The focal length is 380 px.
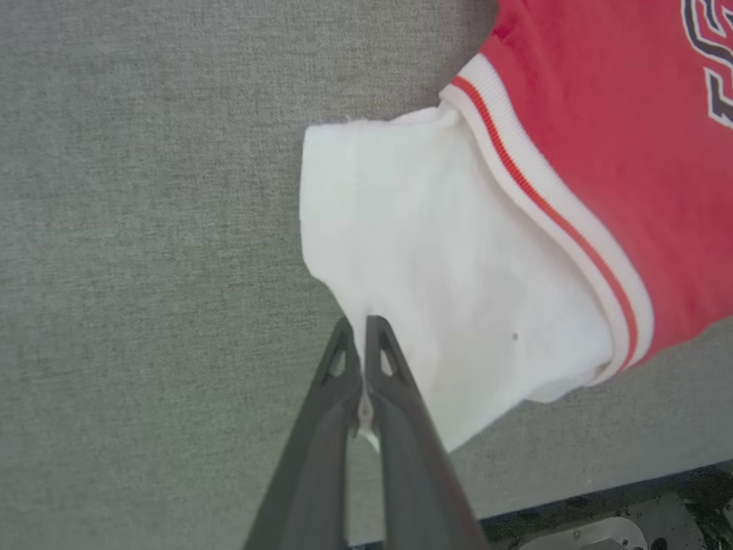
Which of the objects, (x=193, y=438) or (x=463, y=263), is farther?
(x=193, y=438)

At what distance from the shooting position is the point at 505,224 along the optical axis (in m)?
0.106

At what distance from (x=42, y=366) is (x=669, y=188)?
212 mm

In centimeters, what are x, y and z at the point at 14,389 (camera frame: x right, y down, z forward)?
(-11.9, 3.9, 12.3)

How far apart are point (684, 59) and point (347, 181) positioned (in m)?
0.132

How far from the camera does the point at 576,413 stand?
153mm

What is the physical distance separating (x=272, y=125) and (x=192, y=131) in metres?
0.025

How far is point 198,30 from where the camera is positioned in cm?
11.7

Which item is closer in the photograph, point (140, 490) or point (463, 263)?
point (463, 263)

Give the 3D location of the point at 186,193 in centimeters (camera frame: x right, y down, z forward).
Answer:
(-5.8, -2.6, 11.9)

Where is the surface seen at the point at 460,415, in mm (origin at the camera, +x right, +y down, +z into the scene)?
(27, 40, 108)

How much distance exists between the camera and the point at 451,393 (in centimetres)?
10.8

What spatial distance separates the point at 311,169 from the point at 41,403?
0.121 meters

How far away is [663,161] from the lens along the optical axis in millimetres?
115

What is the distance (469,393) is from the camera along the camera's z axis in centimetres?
10.7

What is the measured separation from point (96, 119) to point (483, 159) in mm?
121

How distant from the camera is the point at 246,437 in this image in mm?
134

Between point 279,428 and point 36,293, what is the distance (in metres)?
0.091

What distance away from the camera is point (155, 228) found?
0.119 m

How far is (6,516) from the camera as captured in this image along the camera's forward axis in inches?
5.17
